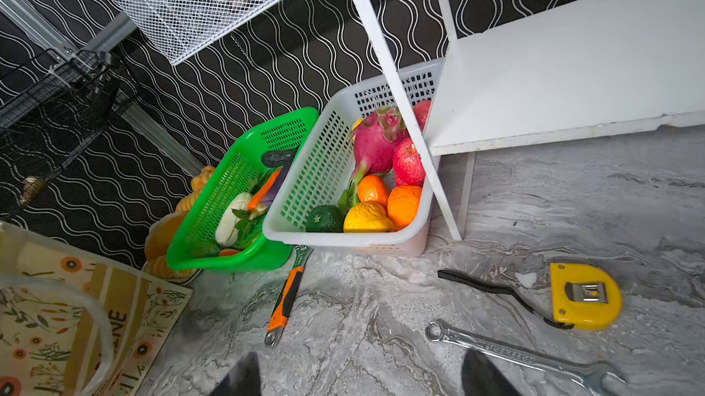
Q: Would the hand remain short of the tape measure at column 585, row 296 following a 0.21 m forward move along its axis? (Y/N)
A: N.
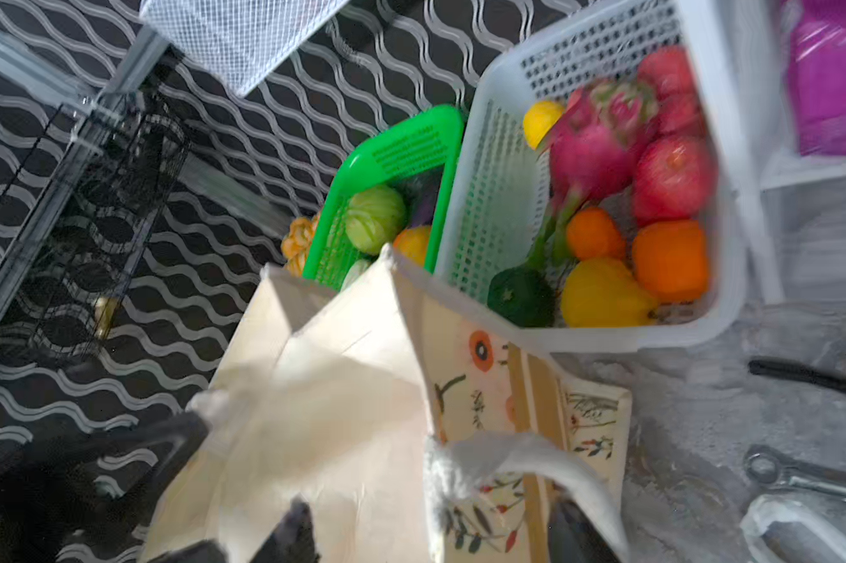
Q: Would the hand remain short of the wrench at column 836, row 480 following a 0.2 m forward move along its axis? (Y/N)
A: N.
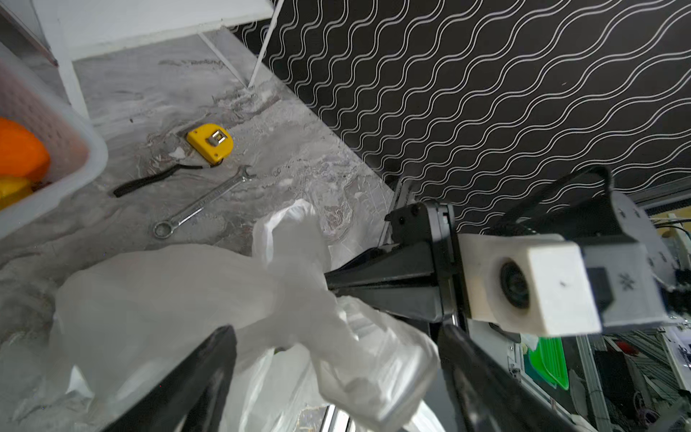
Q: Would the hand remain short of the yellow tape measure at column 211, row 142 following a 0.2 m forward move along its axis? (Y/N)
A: Y.
